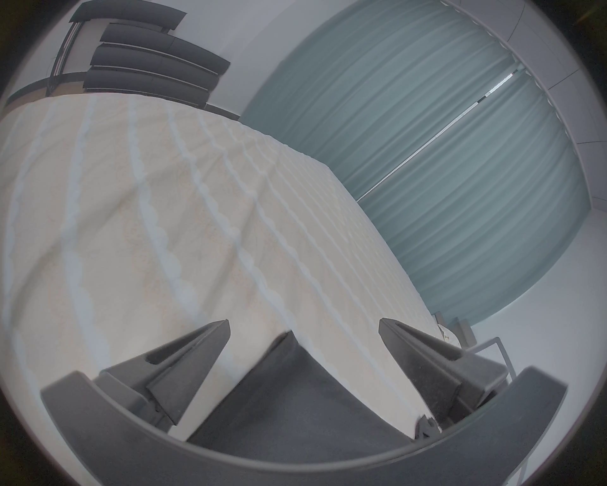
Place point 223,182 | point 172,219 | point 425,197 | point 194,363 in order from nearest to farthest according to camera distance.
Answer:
point 194,363 → point 172,219 → point 223,182 → point 425,197

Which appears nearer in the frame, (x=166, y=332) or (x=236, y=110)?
(x=166, y=332)

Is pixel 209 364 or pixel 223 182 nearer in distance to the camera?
pixel 209 364

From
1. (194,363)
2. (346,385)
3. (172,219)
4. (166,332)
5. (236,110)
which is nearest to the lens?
(194,363)

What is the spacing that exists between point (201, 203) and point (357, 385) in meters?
0.316

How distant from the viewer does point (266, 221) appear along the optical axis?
0.249 m

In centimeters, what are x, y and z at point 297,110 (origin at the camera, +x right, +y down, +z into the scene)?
(-4.9, -126.7, 130.5)

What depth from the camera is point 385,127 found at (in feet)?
3.396

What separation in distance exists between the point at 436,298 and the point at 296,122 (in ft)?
6.824

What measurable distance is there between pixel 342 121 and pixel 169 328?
5.206 feet

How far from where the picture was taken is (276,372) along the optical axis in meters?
0.121

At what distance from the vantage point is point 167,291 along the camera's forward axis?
105mm

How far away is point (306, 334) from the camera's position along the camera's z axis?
18.0cm

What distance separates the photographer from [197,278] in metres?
0.130

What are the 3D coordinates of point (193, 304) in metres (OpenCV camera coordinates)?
(-0.090, 0.051, 0.116)

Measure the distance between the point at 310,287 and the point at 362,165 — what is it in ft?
4.150

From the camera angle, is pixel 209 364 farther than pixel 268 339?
No

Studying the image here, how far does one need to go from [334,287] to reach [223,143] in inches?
13.90

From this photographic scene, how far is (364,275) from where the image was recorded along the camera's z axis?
0.407 m

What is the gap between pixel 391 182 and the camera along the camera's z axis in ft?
3.708

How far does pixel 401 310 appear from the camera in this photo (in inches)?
18.76

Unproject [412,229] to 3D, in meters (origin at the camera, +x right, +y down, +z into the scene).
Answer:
(0.861, -0.108, 1.138)

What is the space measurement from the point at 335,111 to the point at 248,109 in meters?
1.096
